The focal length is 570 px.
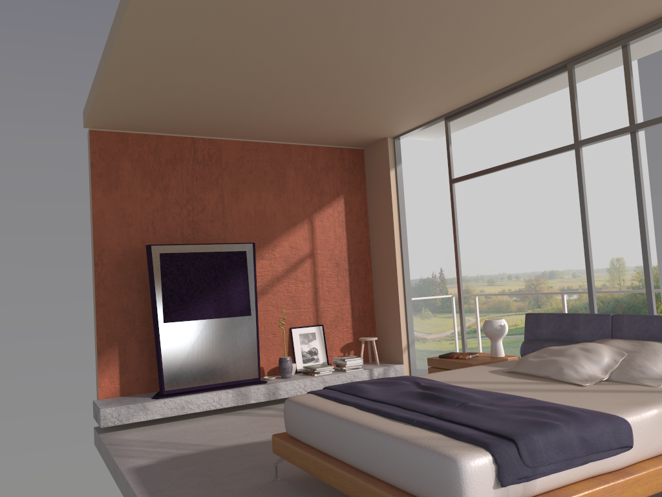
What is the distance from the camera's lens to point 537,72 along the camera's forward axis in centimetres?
532

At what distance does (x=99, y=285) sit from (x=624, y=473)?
516 centimetres

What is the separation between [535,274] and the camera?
23.1 meters

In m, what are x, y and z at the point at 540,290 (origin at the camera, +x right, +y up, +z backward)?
(8.38, -1.70, -22.98)

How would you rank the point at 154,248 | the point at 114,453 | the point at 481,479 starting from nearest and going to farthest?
the point at 481,479, the point at 114,453, the point at 154,248

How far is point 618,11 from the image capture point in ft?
13.7

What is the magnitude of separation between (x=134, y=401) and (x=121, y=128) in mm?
2906

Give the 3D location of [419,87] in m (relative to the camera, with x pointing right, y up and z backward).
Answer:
(0.86, 1.56, -5.55)

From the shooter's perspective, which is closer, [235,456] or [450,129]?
[235,456]

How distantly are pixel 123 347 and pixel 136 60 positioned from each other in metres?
3.11

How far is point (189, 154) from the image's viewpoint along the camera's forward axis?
6.69 meters

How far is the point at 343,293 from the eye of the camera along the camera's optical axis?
7.51m

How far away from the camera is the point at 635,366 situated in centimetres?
367

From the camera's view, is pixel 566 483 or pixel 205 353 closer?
pixel 566 483

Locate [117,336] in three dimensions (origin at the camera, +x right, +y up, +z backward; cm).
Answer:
(-228, -94, -614)

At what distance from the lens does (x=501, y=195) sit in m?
23.5

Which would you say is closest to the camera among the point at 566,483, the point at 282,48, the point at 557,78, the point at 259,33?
the point at 566,483

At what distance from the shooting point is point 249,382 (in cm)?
629

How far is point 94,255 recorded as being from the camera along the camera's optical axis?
6.10 metres

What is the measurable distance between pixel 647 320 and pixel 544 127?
21.0 metres

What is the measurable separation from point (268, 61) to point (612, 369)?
11.2 feet

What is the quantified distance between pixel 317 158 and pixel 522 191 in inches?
698

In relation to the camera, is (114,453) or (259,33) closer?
(259,33)
